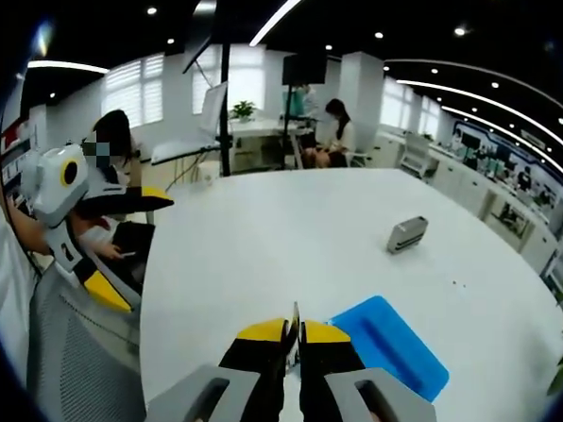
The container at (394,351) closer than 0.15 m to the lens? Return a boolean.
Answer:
False
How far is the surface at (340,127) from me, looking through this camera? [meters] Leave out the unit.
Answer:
1.97
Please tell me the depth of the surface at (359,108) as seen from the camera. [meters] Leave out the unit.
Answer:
3.40
